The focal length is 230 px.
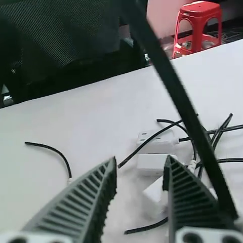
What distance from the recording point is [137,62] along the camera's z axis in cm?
73.8

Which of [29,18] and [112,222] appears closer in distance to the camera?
[112,222]

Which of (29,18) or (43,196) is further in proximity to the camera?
(29,18)

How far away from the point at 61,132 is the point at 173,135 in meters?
0.194

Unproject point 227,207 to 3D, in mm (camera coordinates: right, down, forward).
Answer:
(40, 33, 85)

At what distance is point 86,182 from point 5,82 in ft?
2.091

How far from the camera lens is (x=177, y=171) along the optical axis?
0.112 metres

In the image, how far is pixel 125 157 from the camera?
0.310 meters

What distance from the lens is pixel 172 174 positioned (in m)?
0.111

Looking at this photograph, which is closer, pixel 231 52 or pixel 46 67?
pixel 231 52

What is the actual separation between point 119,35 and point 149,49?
0.621 metres

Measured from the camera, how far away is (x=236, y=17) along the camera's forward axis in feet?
7.265

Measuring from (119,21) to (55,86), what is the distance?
0.256m

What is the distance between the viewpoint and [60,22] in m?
0.563

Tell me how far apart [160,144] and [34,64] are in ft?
1.497

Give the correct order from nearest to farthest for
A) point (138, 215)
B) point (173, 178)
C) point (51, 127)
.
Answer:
point (173, 178) → point (138, 215) → point (51, 127)

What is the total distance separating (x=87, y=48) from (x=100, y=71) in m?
0.080

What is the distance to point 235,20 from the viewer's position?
222.5cm

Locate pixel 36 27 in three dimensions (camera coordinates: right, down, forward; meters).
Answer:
(-0.200, -0.221, 0.550)

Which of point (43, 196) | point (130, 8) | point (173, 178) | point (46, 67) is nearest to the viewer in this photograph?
point (130, 8)

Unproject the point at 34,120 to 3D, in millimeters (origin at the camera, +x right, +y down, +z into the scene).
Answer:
(-165, -1, 441)

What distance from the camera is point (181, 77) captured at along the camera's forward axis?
430 mm

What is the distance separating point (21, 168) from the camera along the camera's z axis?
34.6 cm
